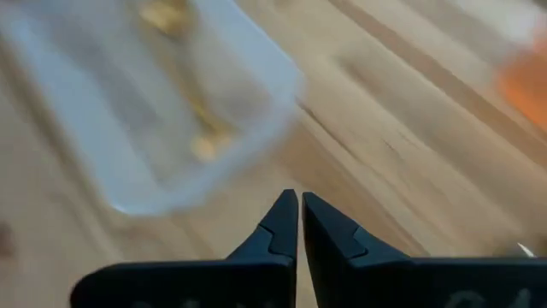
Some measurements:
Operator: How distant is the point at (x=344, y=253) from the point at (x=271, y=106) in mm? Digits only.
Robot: 181
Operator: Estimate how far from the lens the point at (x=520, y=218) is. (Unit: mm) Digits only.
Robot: 191
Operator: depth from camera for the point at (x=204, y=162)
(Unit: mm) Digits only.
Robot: 220
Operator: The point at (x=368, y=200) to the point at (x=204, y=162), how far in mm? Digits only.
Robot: 129
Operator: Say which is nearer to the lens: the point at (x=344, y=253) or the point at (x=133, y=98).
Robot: point at (x=344, y=253)
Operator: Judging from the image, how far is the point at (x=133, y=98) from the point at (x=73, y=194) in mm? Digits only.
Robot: 92
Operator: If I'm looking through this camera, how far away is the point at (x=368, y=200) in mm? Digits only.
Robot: 203
